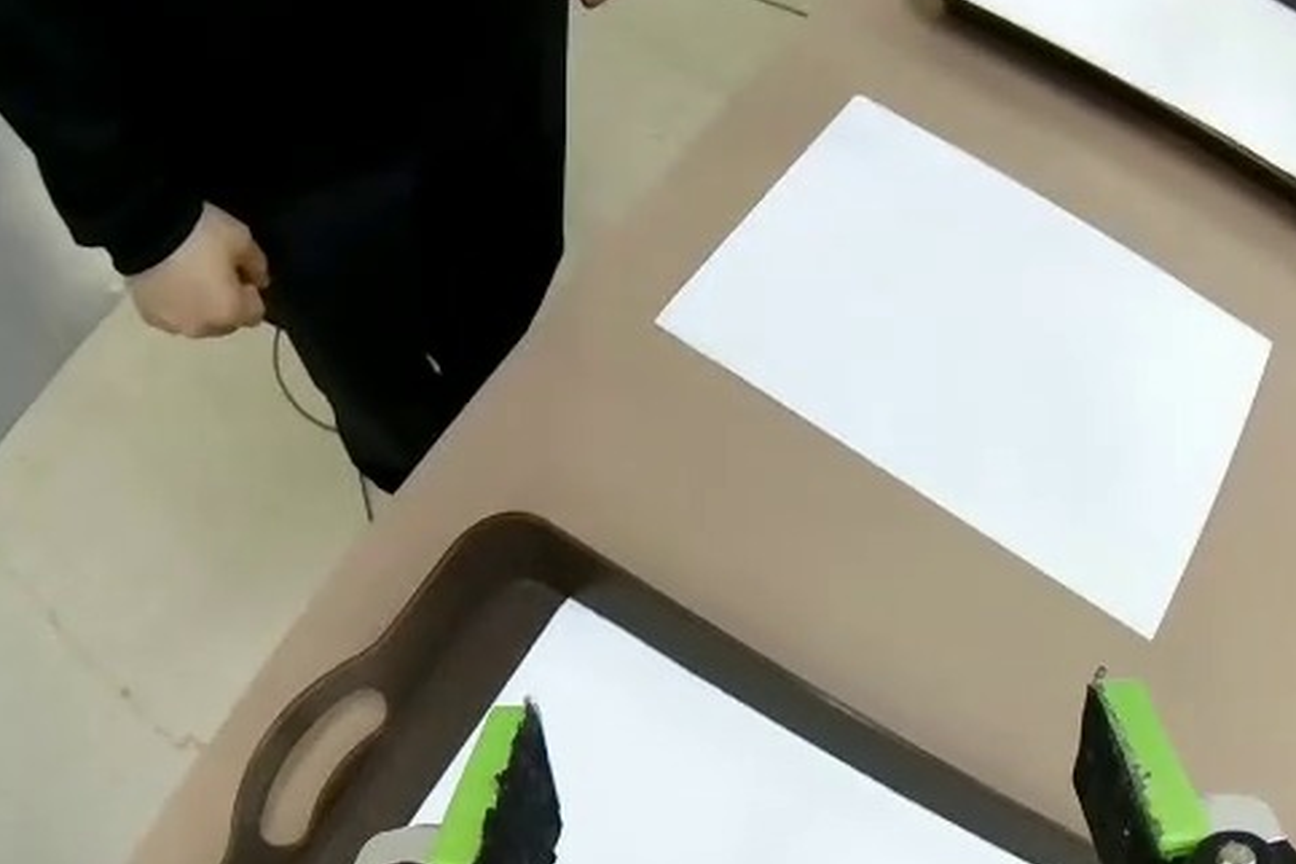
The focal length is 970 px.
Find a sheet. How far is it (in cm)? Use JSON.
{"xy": [935, 315], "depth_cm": 51.2}
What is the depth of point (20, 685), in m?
1.119
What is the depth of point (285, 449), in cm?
134.6
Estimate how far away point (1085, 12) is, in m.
0.644
